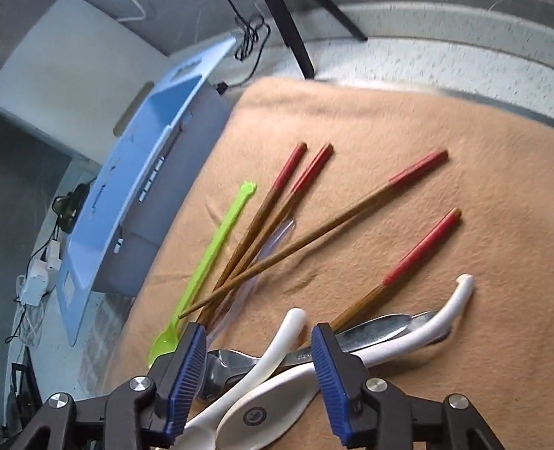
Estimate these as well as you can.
<question>Between the surface at 378,78 and the surface at 239,422, what's the distance in cm?</question>
<answer>33.2 cm.</answer>
<question>how far between the surface at 427,341 and the surface at 336,234
(in cm)</question>
<answer>8.7 cm.</answer>
<question>How far away does the surface at 336,234 sit from the point where this was shot in cm?</question>
<answer>17.9 cm.</answer>
<question>depth of the surface at 345,369
(in cm)</question>
<answer>8.2 cm.</answer>
<question>Which sits in front relative to the camera, the surface at 427,341 or the surface at 84,429?</question>
<answer>The surface at 84,429.</answer>
